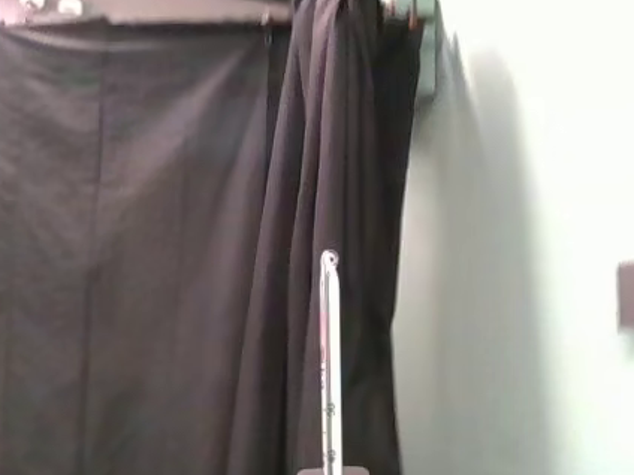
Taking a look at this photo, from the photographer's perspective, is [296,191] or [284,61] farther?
[284,61]

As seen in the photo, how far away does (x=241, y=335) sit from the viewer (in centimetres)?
116.7

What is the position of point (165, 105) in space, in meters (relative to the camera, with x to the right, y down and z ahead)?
(-0.344, -0.298, 1.341)

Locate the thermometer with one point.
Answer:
(329,384)

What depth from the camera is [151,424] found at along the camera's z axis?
3.887ft

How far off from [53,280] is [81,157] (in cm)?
28.2

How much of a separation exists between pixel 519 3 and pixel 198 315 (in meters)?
0.858

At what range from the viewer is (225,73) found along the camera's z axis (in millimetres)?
1345

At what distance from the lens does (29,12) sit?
5.084ft

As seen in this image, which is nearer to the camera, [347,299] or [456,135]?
[347,299]

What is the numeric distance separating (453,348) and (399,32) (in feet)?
2.266

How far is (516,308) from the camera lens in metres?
1.039

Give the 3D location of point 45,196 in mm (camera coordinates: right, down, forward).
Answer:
(-606, -91, 1299)

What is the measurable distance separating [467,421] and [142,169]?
86.5 centimetres

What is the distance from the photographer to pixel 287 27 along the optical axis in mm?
1370

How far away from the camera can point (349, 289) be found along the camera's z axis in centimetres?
104.8

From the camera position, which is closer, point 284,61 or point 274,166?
point 274,166

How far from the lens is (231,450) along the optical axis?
1.068 metres
